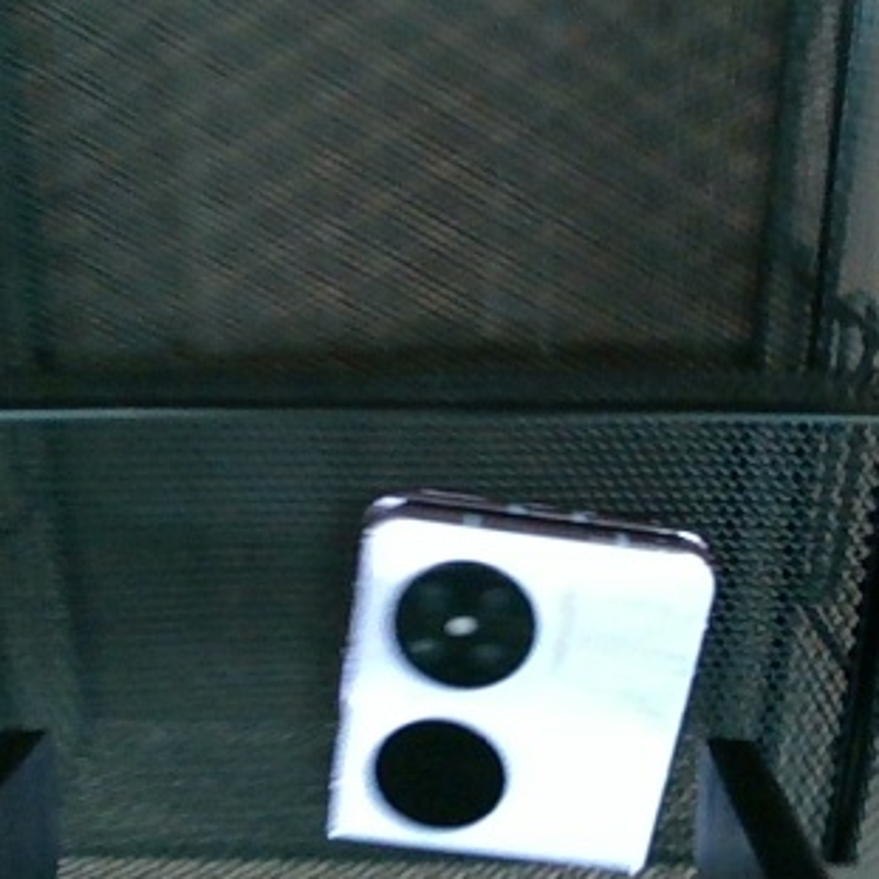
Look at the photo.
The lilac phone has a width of 77 millimeters.
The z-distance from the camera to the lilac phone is 245 millimeters.
